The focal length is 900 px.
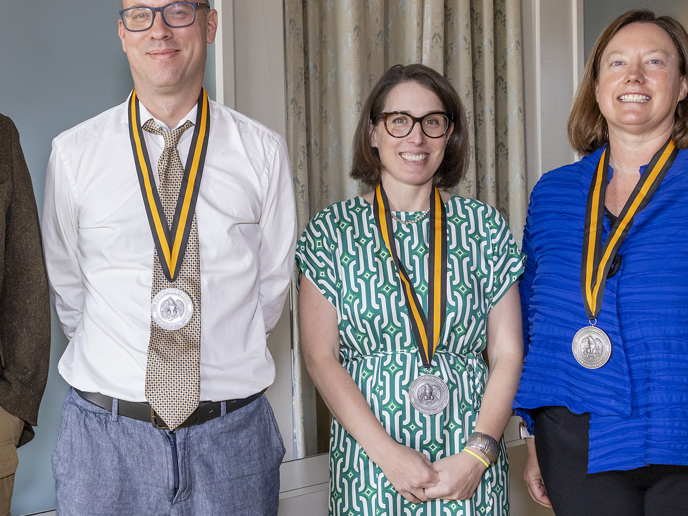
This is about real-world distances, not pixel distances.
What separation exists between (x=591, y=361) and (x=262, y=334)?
28.1 inches

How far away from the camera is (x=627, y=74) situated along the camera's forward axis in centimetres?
194

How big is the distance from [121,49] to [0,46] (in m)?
0.39

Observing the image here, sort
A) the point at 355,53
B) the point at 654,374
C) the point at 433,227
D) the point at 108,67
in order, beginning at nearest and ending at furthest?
the point at 654,374 < the point at 433,227 < the point at 108,67 < the point at 355,53

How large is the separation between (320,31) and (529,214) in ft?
5.27

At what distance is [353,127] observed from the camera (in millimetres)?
3485

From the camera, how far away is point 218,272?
1986mm

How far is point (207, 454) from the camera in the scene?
1.91 meters

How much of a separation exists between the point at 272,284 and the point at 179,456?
53cm

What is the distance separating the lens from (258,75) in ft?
10.3

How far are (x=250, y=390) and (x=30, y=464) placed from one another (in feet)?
3.53

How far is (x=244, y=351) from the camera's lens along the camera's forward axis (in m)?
2.02

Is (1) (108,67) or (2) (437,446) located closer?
(2) (437,446)

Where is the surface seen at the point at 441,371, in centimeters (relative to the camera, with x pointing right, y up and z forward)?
(21, -26, 206)

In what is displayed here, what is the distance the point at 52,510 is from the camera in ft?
8.77

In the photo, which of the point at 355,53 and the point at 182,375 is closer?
the point at 182,375

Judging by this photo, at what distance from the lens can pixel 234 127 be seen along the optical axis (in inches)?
83.3

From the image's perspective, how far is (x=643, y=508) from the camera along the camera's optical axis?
185 cm

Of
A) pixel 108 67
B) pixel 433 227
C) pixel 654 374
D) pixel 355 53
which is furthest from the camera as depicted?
pixel 355 53

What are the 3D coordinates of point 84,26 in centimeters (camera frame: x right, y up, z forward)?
(-81, 73, 276)

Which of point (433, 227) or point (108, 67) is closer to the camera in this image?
point (433, 227)

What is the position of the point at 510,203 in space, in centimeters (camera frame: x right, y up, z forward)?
(71, 23, 402)

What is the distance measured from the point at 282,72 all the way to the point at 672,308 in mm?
1804
